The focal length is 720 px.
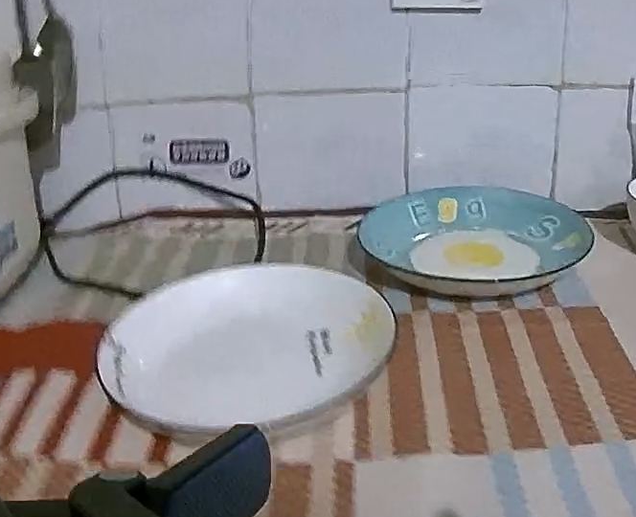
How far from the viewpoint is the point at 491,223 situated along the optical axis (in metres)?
0.662

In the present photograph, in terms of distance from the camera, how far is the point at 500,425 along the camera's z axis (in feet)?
1.339

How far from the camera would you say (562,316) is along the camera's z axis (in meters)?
0.515

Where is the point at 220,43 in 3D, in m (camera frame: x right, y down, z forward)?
(-0.101, -0.206, 0.673)

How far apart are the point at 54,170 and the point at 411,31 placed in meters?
0.403

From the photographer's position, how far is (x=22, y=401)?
0.468 m

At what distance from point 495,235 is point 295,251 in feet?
0.608

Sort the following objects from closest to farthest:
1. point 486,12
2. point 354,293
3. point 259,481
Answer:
point 259,481 → point 354,293 → point 486,12

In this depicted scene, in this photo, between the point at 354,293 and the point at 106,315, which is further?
the point at 106,315

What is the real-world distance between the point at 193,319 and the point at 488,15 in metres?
0.389

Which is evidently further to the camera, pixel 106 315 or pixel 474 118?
pixel 474 118

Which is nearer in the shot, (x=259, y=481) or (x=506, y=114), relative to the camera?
(x=259, y=481)

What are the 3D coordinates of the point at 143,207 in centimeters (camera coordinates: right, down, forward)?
(-18.8, -5.4, 74.9)

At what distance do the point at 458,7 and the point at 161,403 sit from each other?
441 mm

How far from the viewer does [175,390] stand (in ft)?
1.540

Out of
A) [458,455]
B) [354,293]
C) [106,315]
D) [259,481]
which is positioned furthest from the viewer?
[106,315]

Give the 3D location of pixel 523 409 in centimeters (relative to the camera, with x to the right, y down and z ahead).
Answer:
(12.4, 9.3, 42.1)

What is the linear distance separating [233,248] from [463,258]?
0.694ft

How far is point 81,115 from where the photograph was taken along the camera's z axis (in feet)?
2.334

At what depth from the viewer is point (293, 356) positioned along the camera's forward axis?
495mm

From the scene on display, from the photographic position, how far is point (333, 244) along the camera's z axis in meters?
0.666

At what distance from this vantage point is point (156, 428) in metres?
0.432

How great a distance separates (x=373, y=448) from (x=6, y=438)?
0.792 feet
